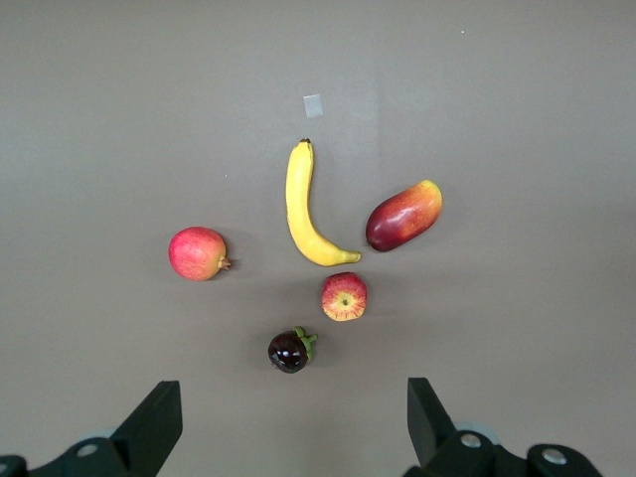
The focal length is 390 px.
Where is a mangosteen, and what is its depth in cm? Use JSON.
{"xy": [290, 350], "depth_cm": 54.7}
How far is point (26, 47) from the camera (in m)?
0.552
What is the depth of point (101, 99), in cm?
55.9
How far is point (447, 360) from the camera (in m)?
0.596
